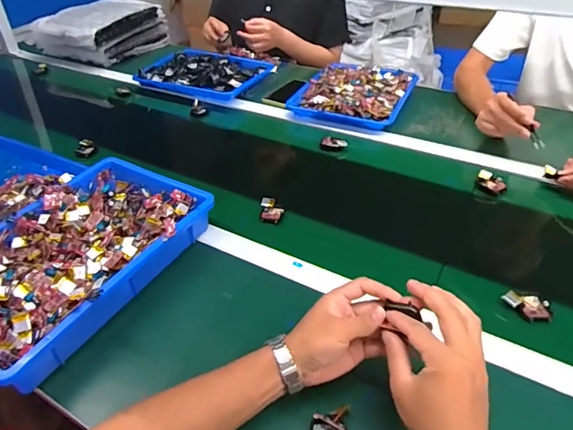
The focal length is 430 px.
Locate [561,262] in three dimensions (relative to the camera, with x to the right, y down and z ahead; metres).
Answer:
(0.718, 0.124, 1.209)

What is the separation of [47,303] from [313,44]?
1.04m

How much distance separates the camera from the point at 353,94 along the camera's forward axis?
3.374 feet

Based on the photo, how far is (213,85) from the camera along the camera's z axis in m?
1.09

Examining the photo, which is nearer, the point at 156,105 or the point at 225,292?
the point at 225,292

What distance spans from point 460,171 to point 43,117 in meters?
1.47

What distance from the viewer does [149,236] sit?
614 millimetres

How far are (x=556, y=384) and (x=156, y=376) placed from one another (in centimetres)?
46.8

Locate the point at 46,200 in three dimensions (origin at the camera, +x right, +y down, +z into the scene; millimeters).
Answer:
(-374, -23, 645)

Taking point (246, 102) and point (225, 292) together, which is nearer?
point (225, 292)

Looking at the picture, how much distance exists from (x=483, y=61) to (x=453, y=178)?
33.2cm

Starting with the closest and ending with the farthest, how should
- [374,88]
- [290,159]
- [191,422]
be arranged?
[191,422], [374,88], [290,159]

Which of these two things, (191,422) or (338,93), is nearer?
(191,422)

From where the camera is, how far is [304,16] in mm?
1306

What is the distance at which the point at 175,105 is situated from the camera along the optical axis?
1078 mm

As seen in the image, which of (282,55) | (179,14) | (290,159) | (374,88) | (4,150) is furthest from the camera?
(179,14)

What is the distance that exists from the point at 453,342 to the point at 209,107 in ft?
2.66

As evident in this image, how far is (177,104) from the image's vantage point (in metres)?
1.08

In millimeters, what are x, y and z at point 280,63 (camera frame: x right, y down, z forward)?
(-20, -434, 1247)

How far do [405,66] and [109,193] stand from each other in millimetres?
1341

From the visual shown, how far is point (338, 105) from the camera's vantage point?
96.8 cm

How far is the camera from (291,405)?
46.4 centimetres

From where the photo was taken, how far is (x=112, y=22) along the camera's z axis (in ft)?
4.11
